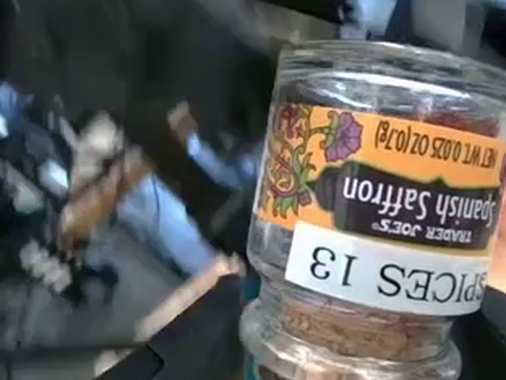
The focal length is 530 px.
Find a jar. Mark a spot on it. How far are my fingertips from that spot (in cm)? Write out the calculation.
Where the fingertips would meet: pixel (354, 305), depth ~ 10.9 cm
Jar: pixel (398, 117), depth ~ 7.7 cm
Forward = object depth - fingertip depth = 7.7 - 10.9 = -3.2 cm
Right of the fingertips ~ 0.3 cm
Down from the fingertips ~ -3.3 cm
Straight-line distance = sqrt(forward**2 + right**2 + down**2) = sqrt((-3.2)**2 + 0.3**2 + (-3.3)**2) = 4.6 cm
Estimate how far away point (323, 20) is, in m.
0.162
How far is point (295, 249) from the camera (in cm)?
8.3
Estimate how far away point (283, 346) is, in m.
0.083
